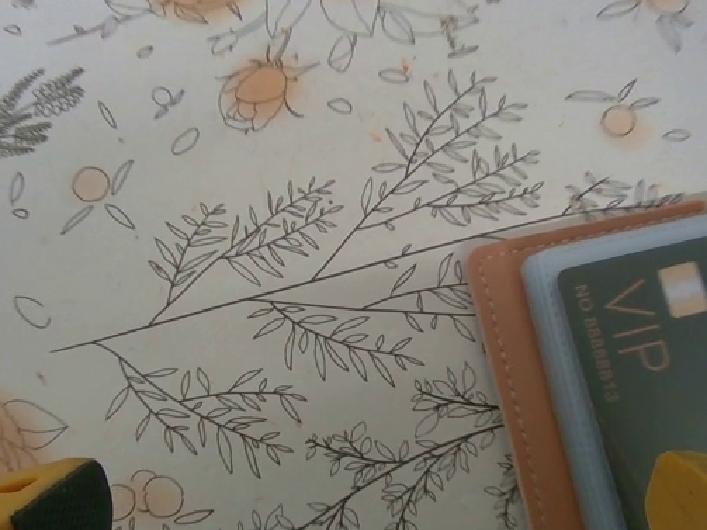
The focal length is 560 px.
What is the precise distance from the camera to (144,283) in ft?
0.44

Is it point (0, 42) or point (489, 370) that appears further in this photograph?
point (0, 42)

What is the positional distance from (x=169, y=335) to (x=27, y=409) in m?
0.04

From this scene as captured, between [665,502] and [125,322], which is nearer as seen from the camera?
[665,502]

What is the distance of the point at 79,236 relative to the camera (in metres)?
0.14

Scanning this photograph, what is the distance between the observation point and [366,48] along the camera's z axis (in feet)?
0.47

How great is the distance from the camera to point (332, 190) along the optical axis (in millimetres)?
137

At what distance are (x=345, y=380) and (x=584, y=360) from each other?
0.05m

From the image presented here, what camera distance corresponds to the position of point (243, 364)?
0.13 metres

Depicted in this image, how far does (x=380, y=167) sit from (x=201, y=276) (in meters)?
0.05

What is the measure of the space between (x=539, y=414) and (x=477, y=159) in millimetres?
62

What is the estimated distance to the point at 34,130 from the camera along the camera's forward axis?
5.62 inches

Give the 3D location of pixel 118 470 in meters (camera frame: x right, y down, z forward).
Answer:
(-0.054, 0.047, 0.127)

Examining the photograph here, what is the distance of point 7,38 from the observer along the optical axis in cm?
14.8

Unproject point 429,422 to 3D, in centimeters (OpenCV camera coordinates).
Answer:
(1.7, 3.6, 12.6)

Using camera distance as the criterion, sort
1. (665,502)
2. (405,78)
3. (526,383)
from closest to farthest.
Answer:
1. (665,502)
2. (526,383)
3. (405,78)

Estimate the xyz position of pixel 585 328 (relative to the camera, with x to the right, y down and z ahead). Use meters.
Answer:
(0.050, 0.014, 0.116)

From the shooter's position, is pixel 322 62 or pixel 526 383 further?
pixel 322 62

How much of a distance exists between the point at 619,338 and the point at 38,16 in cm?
16.5

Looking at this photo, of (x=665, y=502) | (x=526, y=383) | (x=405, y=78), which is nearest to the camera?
(x=665, y=502)

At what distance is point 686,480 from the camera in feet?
0.27

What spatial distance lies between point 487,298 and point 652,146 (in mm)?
57

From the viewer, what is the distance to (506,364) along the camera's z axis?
123 mm
